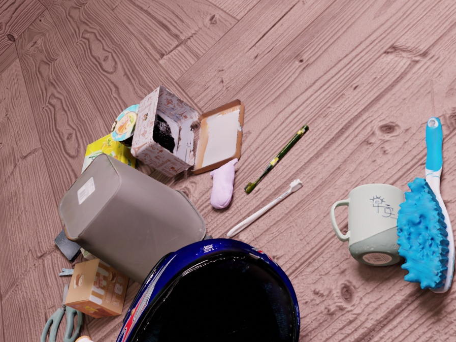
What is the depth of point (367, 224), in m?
0.672
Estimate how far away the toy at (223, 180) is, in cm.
98.6
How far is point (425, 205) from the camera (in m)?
0.668
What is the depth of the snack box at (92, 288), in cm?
99.4
